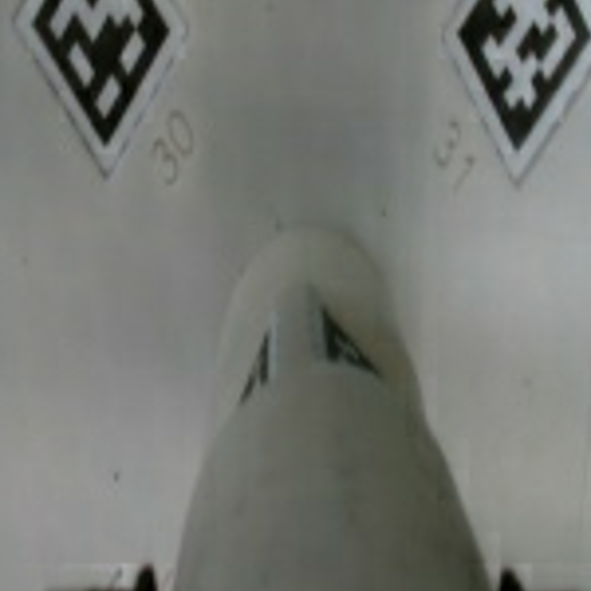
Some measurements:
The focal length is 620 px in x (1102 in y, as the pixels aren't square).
<question>Please verify whether the lens is less than 26 cm from the spot at 68,486.
1: No
2: Yes</question>
<answer>2: Yes</answer>
<question>Distance of the spot at 191,348 from the lens?
1: 14.1 cm
2: 22.0 cm</question>
<answer>1: 14.1 cm</answer>
<question>i need the depth for the spot at 561,368
1: 9.3 cm
2: 14.3 cm</question>
<answer>2: 14.3 cm</answer>
<question>Where along the depth axis is the spot at 84,116, counting from the camera?
1: 53.7 cm
2: 26.8 cm
3: 13.3 cm</question>
<answer>3: 13.3 cm</answer>
<question>For this image, determine the depth of the spot at 506,147.
1: 29.1 cm
2: 13.6 cm</question>
<answer>2: 13.6 cm</answer>
<question>Need depth of the spot at 332,206 from the camera.
1: 27.5 cm
2: 13.7 cm
3: 3.4 cm
4: 6.8 cm</question>
<answer>2: 13.7 cm</answer>
<question>I'm checking: the spot at 549,313 further than 20 cm from the camera?
1: No
2: Yes</question>
<answer>1: No</answer>
